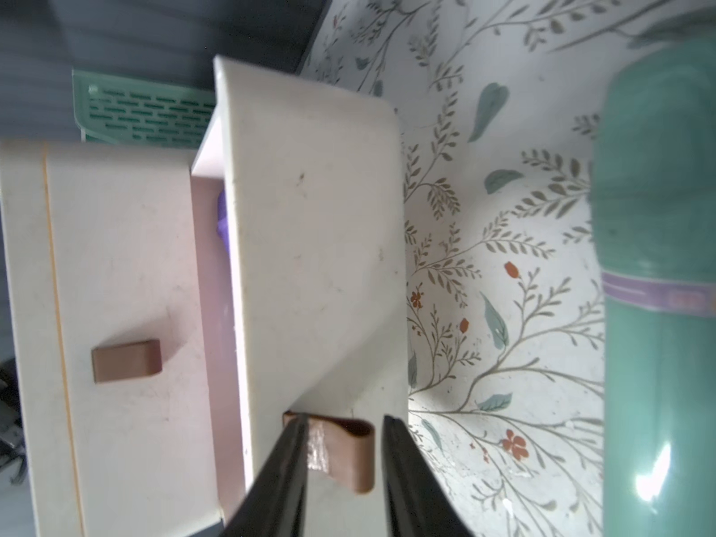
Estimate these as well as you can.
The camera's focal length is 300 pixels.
The forward distance from the fingertips along the gripper's axis to the green cylinder at (684,278) is 14 mm.
The horizontal offset in the image from the tool tip to the green cylinder at (684,278) is 96 mm to the right.
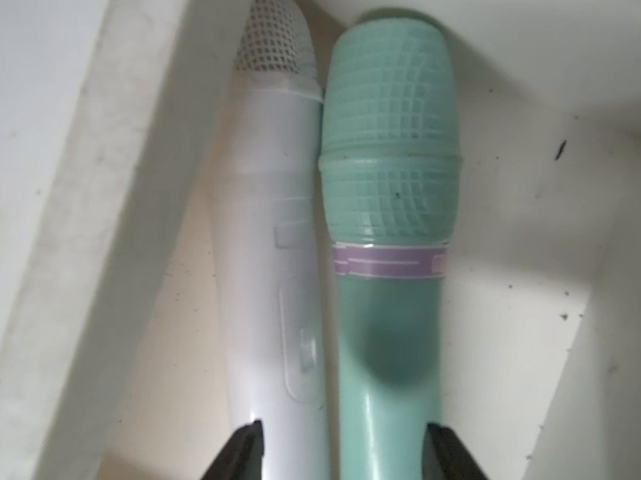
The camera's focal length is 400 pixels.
The forward distance from the fingertips along the gripper's axis to the green microphone at (387,148) is 45 mm.
The horizontal offset in the image from the tool tip to the green microphone at (387,148) is 10 mm to the right.
